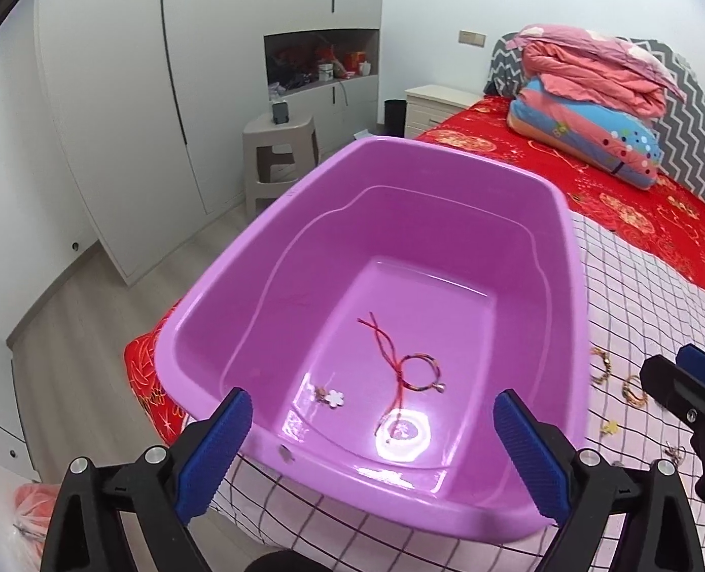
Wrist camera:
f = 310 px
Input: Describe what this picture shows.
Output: A purple plastic tub with a few small trinkets in it sits on a bed in a bedroom, with robot gripper fingers with blue pads in front of it and folded bedding and white cabinets behind.
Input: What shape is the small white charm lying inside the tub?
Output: Like a small flower
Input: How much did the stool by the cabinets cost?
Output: Can't tell from the photo
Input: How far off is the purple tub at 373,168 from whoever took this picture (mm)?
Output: 373
